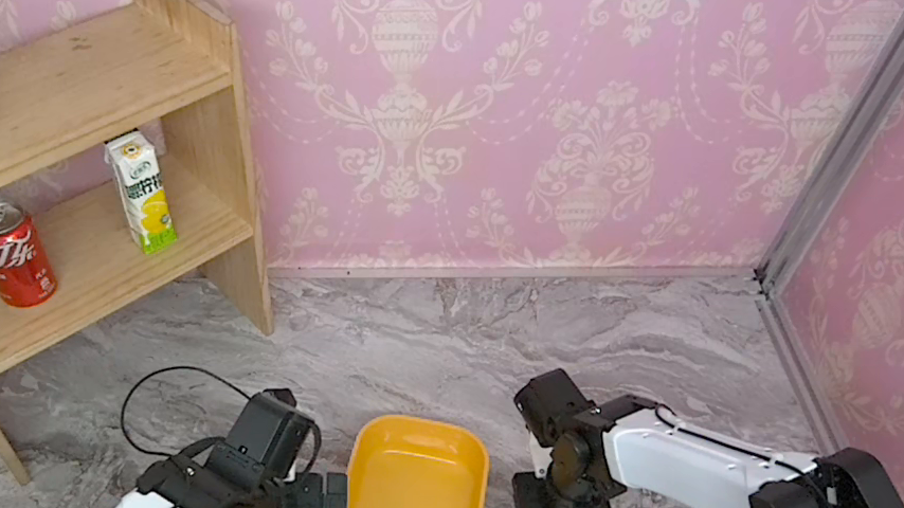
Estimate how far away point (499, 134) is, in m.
1.068
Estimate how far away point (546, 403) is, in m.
0.798
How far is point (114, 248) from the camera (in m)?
0.966
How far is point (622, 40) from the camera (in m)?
0.963
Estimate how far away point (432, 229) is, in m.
1.199
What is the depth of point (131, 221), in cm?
93.2
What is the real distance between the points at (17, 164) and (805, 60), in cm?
92.9
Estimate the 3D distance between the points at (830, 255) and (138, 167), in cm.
96.2
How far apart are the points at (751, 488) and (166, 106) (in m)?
0.629
